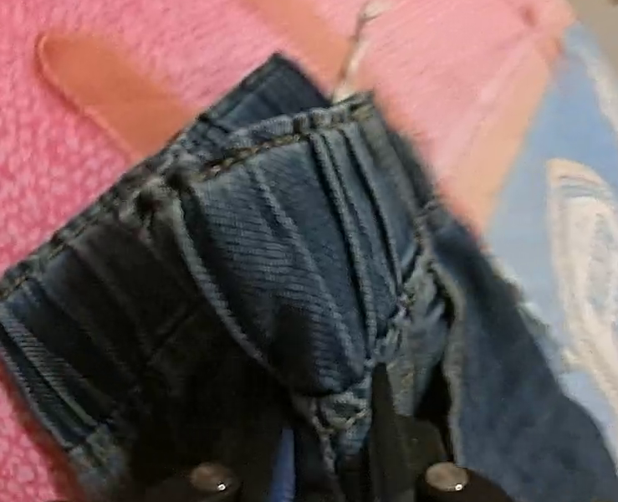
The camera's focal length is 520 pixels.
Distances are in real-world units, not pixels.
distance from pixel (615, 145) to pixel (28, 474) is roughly 932 millimetres
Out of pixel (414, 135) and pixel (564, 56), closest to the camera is pixel (414, 135).
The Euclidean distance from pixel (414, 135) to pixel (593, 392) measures 288 millimetres.
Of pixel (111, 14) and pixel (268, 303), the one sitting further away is pixel (111, 14).
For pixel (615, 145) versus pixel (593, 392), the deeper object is pixel (615, 145).
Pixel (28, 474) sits 140 millimetres from the camera.
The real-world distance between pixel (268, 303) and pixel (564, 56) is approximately 826 millimetres.
